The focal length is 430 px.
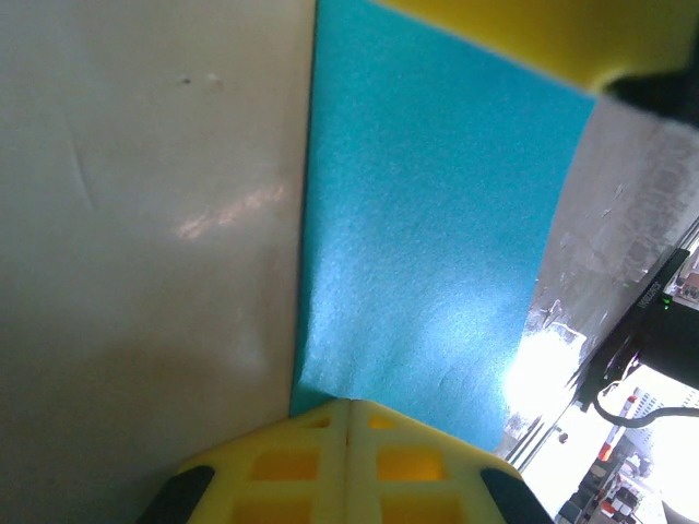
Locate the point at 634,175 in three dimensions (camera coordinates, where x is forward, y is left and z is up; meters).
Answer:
(0.184, -0.126, 0.039)

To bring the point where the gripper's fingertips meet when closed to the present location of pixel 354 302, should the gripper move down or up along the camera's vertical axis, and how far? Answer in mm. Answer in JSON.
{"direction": "up", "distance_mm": 27}

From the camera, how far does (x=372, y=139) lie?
6.6cm

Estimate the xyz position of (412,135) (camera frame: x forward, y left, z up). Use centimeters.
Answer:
(7.1, -1.2, 2.2)

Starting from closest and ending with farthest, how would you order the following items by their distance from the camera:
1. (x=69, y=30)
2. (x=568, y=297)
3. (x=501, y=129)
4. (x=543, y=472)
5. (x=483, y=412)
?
(x=69, y=30) < (x=501, y=129) < (x=483, y=412) < (x=568, y=297) < (x=543, y=472)

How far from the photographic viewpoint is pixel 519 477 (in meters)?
0.062

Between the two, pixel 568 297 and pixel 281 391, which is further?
pixel 568 297

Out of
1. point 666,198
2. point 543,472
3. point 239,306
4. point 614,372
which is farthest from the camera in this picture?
point 543,472

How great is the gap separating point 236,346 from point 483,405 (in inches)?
4.89

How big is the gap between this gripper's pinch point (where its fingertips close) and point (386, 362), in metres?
0.016

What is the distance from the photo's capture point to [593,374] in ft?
1.055

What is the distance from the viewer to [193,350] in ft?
0.195

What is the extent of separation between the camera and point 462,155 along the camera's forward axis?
0.084 meters

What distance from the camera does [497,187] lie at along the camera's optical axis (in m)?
0.099

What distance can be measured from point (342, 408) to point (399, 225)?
0.038m

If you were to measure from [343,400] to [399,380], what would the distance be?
0.020m

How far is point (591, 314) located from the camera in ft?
0.807

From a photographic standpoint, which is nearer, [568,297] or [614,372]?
[568,297]

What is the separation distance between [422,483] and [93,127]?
5.9cm

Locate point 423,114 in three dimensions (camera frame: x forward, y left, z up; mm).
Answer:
(71, -13, 25)

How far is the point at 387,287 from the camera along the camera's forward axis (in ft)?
0.278

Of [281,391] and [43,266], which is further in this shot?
[281,391]

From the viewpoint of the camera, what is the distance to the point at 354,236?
72mm

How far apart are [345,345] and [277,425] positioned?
1.9cm

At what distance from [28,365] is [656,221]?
1.067ft

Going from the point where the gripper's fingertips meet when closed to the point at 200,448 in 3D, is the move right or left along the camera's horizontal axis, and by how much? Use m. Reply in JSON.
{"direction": "left", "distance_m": 0.023}

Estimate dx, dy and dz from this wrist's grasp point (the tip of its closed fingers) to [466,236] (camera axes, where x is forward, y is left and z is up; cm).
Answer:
(0.5, -2.8, 4.1)
